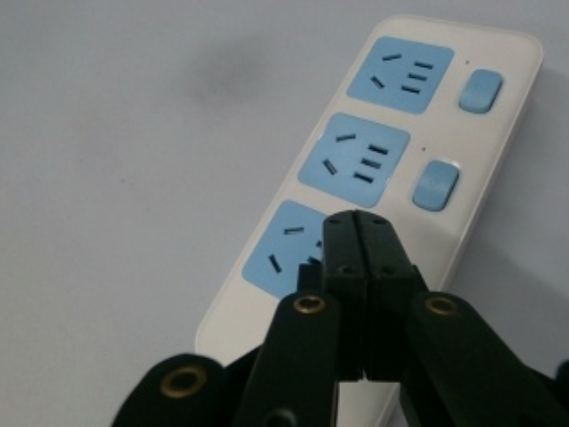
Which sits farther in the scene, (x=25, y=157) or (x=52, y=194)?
(x=25, y=157)

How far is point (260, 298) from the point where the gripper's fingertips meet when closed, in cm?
4.3

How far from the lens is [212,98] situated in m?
0.225

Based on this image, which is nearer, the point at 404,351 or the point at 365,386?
the point at 404,351

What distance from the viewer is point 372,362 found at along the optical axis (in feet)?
0.247

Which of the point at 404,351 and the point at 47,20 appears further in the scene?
the point at 47,20

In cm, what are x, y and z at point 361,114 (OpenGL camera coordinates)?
(3.1, 3.9, -15.1)

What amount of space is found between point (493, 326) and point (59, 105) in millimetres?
290

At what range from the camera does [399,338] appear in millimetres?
73

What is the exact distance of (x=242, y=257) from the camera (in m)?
0.146

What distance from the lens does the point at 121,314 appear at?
0.622 feet

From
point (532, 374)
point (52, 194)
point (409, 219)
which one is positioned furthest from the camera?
point (52, 194)

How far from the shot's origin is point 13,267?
22.8cm

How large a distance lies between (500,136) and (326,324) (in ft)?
0.345

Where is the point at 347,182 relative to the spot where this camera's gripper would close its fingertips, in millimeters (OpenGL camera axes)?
(6, 18, -30)

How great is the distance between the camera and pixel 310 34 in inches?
8.57

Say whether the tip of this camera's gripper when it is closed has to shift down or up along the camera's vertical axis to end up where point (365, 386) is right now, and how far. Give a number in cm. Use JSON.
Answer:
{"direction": "down", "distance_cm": 4.0}

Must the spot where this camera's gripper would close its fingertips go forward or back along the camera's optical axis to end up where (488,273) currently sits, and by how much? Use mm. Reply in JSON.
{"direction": "forward", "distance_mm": 28}

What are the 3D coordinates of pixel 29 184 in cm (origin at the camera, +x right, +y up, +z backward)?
(-15.8, 1.8, -25.2)

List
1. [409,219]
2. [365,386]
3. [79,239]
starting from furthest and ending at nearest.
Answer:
[79,239], [409,219], [365,386]

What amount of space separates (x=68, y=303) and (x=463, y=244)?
7.45 inches

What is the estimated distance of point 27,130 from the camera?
0.904ft

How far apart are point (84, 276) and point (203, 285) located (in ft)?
0.235

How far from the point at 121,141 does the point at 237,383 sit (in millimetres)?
209

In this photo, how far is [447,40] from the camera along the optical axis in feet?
0.497

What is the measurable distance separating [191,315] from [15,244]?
0.131m

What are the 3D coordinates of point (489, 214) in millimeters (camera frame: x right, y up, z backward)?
(82, 0, -147)
